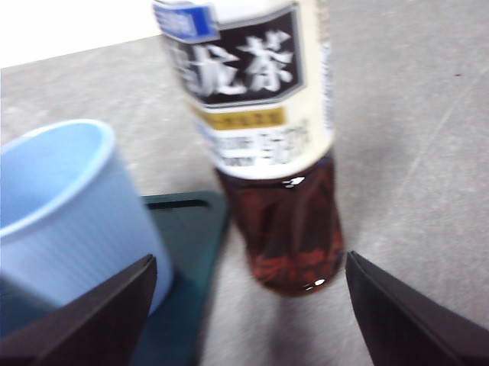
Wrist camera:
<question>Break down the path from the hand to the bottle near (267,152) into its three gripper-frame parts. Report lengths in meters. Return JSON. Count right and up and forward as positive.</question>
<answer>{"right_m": 0.006, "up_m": 0.034, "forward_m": 0.027}</answer>
